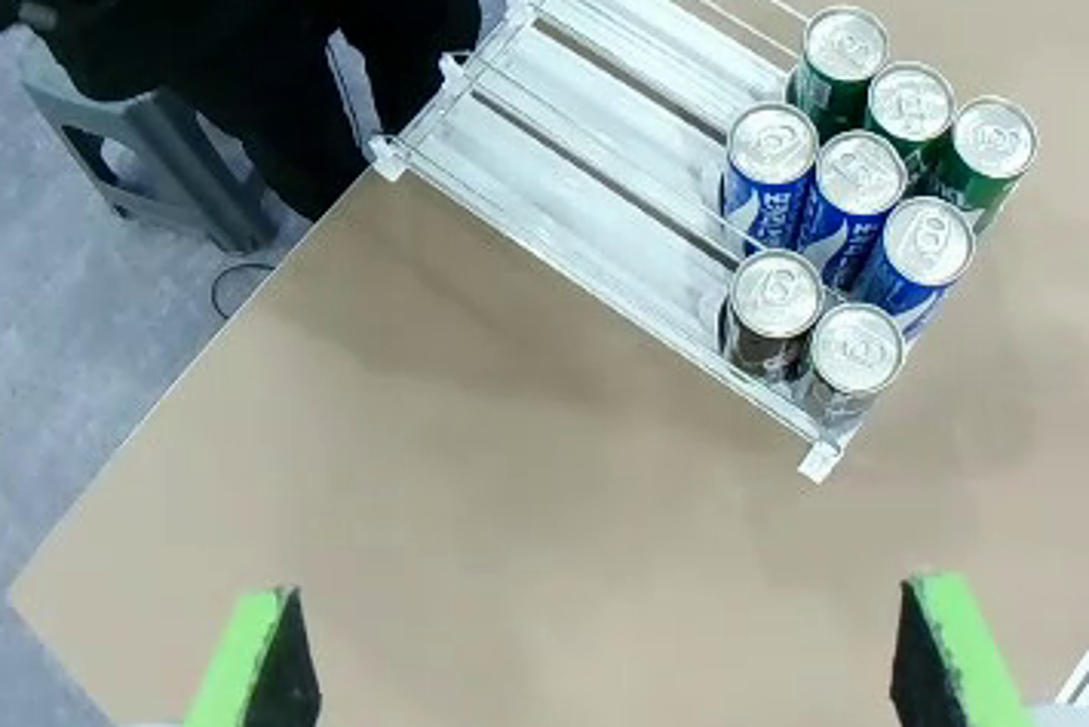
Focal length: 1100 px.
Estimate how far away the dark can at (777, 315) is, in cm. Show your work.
True span ≈ 4.7 cm
Opposite edges: (729, 299), (810, 327)
Span in the image = √((810 - 729)² + (327 - 299)²) = 86 px
Depth = focal length · true span / span in the image = 1100 · 4.7 / 86 = 60.1 cm
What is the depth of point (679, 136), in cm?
76.7
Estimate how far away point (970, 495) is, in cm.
68.0
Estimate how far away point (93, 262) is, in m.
1.731
